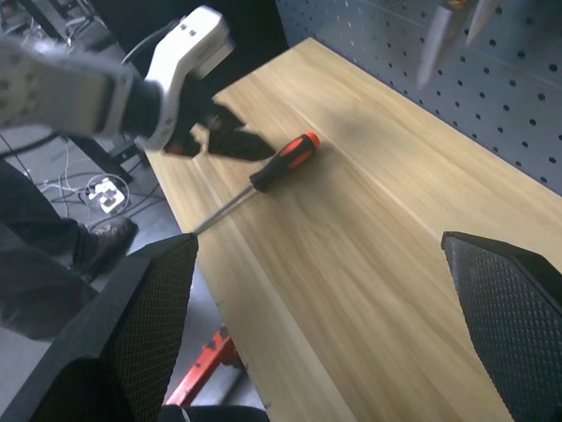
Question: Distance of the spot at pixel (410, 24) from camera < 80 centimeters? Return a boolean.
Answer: True

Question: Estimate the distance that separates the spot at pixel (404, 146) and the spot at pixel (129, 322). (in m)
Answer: roughly 0.368 meters

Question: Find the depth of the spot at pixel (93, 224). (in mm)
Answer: Close to 1362 millimeters.

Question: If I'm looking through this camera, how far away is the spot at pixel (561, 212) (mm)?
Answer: Looks like 305 millimeters.

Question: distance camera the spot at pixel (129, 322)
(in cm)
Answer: That's 6.5 centimeters.

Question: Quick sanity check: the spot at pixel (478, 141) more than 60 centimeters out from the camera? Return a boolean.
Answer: False

